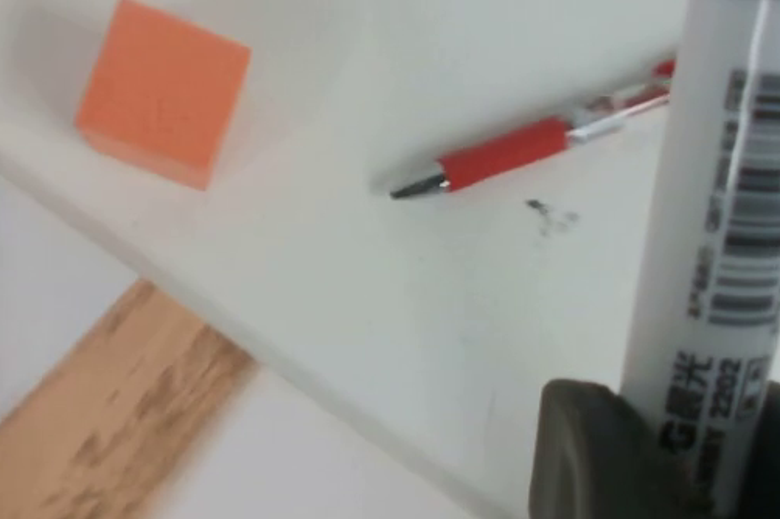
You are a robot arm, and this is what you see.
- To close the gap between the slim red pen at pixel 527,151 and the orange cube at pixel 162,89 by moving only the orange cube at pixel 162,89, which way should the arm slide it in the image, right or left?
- Right
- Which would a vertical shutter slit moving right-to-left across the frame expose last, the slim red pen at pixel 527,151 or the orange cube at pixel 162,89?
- The orange cube
